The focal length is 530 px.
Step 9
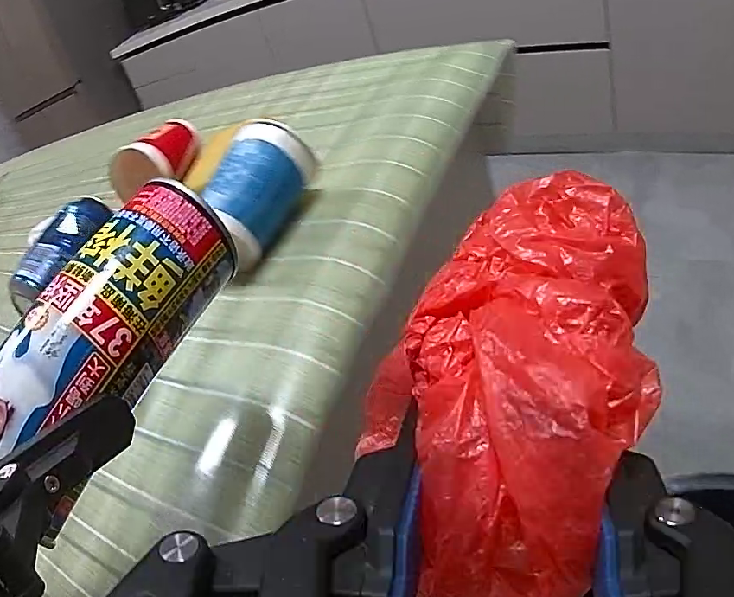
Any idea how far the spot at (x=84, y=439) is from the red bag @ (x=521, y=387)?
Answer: Approximately 0.122 m
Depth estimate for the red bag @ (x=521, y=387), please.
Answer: Approximately 0.088 m
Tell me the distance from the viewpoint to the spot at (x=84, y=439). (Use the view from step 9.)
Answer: Approximately 0.134 m
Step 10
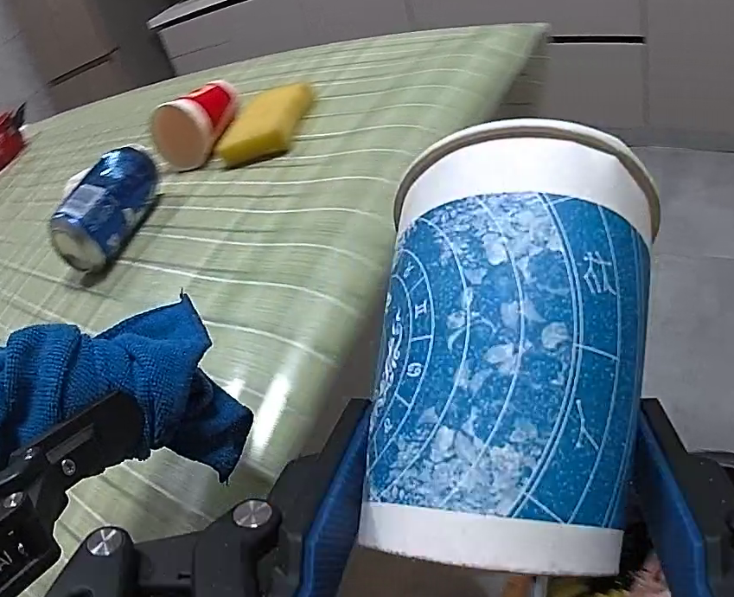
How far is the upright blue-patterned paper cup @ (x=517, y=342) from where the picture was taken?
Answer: Approximately 0.084 m
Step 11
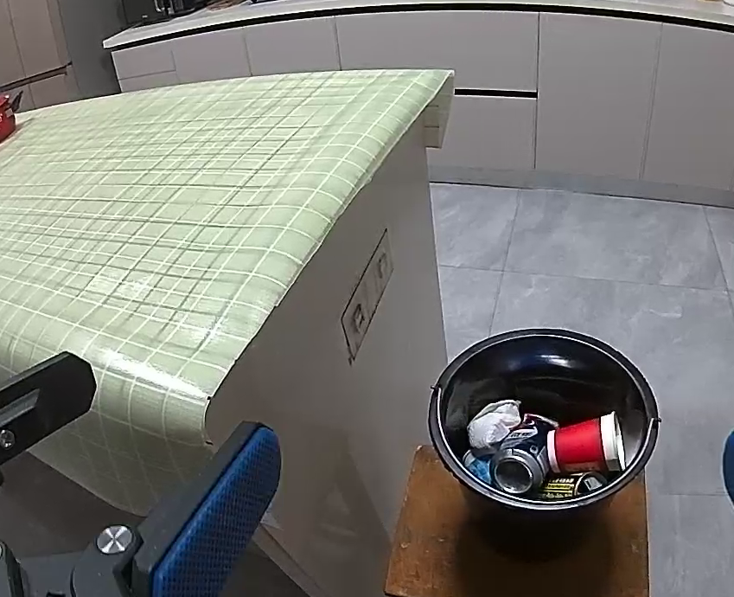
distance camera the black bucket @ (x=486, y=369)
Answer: Approximately 0.612 m
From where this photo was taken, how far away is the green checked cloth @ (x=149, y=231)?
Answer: Approximately 0.529 m
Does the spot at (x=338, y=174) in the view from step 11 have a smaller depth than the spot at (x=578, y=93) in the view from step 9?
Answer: Yes
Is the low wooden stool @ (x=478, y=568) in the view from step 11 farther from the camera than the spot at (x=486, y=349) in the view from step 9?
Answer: Yes
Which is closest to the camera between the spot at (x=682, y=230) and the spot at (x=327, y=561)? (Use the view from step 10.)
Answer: The spot at (x=327, y=561)
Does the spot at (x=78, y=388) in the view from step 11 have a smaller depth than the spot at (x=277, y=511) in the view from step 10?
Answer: No
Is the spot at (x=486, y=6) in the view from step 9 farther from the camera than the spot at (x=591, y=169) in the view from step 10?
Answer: Yes
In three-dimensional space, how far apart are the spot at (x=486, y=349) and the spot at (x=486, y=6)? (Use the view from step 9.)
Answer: Approximately 1.634 m
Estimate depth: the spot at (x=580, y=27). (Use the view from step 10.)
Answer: Approximately 1.385 m
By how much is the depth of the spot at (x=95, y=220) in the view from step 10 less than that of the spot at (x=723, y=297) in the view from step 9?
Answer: 0.732 m
